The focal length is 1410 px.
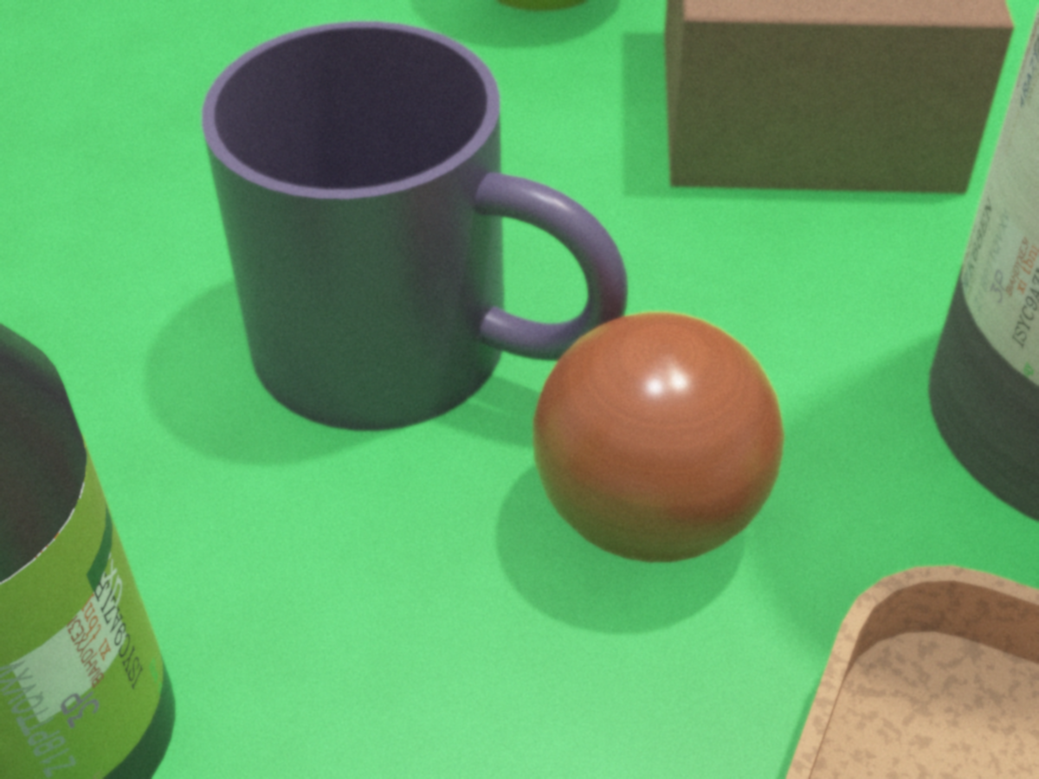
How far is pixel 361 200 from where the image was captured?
30.4 cm

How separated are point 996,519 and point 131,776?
206mm

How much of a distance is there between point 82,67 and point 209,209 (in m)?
0.092

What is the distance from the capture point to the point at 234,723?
11.91 inches

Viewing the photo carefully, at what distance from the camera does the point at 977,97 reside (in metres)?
0.395

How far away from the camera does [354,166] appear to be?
1.243 ft

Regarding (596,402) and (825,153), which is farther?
(825,153)

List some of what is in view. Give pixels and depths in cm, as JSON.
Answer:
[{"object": "box", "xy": [831, 93], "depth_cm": 39.6}]

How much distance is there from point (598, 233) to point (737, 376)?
4.7cm

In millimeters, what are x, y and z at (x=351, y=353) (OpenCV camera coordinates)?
(-40, -9, 338)

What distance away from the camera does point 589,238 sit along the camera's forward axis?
317mm

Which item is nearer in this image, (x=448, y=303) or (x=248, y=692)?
(x=248, y=692)

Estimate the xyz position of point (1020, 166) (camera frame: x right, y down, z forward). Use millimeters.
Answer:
(106, -47, 296)

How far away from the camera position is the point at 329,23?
0.349 meters

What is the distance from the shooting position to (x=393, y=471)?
0.350 m

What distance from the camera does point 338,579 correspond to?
328mm

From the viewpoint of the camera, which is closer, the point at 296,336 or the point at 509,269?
the point at 296,336

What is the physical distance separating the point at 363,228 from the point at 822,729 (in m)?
0.143
